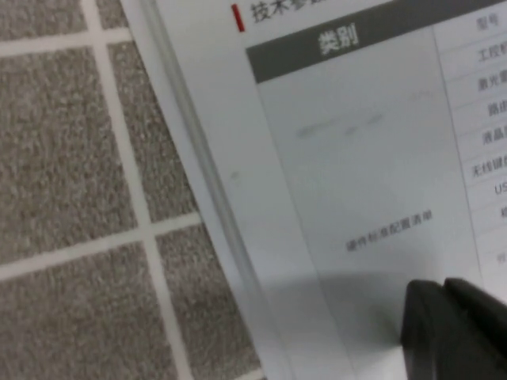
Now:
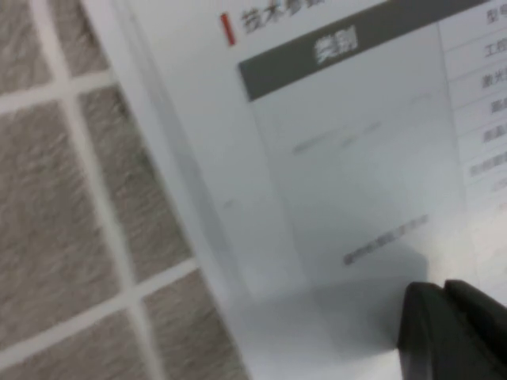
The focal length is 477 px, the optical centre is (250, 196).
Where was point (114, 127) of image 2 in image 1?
[137, 75]
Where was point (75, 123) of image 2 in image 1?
[104, 67]
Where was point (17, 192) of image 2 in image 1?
[49, 124]
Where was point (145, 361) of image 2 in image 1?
[155, 295]
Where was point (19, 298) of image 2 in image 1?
[45, 221]
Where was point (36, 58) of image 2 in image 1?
[73, 8]
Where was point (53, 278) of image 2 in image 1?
[76, 205]
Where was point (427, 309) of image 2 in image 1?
on the gripper
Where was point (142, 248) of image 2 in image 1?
[157, 188]
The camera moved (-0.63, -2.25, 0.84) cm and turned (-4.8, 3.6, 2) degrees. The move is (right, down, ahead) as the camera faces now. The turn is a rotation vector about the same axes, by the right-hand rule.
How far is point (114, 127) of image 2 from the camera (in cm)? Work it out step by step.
Same point in image 1: (137, 75)
Lens distortion: small
Without the rotation = (137, 75) rotated by (4.8, -3.6, -2) degrees = (96, 34)
Shift in y = 34 - 127 = -93 px
Pixels from centre = 34 - 196 = -162 px
Depth = (focal length * move down - pixels from centre * move ahead) / shift = (477 * (-2.25) - (-162) * 0.84) / (-93) = (-1073.25 - (-136.08)) / (-93) = -937.17 / (-93) = 10.1 cm
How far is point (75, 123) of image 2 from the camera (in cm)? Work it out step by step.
Same point in image 1: (104, 67)
Lens distortion: small
Without the rotation = (104, 67) rotated by (4.8, -3.6, -2) degrees = (61, 26)
Shift in y = 26 - 123 = -97 px
Pixels from centre = 26 - 196 = -170 px
Depth = (focal length * move down - pixels from centre * move ahead) / shift = (477 * (-2.25) - (-170) * 0.84) / (-97) = (-1073.25 - (-142.8)) / (-97) = -930.45 / (-97) = 9.6 cm
